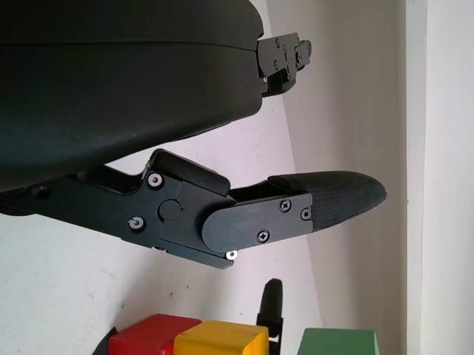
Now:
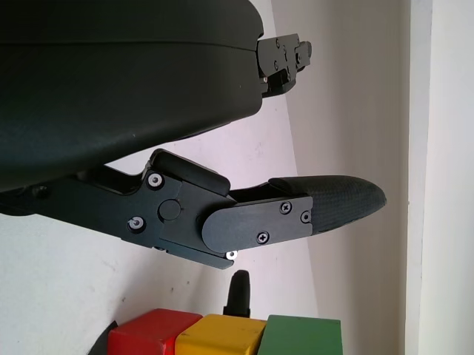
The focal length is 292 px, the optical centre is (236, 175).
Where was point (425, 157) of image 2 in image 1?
[422, 155]
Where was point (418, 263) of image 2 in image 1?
[417, 261]
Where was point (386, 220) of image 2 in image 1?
[384, 218]
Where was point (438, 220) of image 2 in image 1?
[436, 218]
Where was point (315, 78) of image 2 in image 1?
[311, 78]
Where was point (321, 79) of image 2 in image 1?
[318, 79]
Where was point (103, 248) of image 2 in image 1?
[101, 256]
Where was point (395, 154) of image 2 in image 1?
[393, 153]
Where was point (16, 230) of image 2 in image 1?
[14, 241]
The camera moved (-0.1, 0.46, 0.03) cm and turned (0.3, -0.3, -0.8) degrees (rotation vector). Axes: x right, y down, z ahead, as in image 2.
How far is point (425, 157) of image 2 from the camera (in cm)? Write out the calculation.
In image 1: (422, 155)
Lens distortion: small
Corrected for the turn = (422, 155) rotated by (-0.3, 0.3, 0.8) degrees = (424, 159)
Parallax in y = 159 − 157 = 2 px, too small to triangulate
Estimated depth ≈ 45.4 cm
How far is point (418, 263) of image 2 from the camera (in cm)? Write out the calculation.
In image 1: (417, 261)
Lens distortion: small
Corrected for the turn = (417, 261) rotated by (-0.3, 0.3, 0.8) degrees = (418, 265)
Parallax in y = 265 − 263 = 2 px, too small to triangulate
Estimated depth ≈ 51.7 cm
